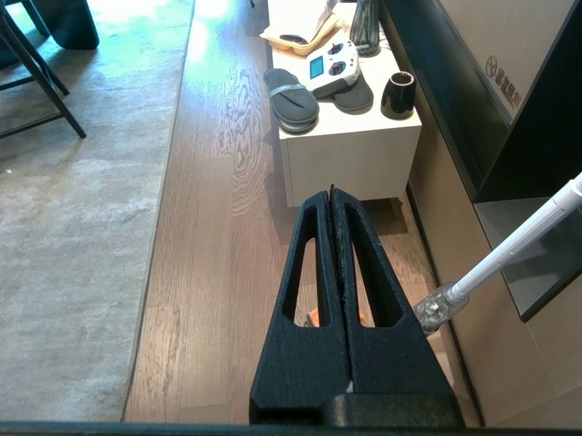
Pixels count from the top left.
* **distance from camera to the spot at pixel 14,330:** 1.182 m
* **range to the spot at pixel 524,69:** 0.692 m
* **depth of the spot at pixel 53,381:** 1.083 m
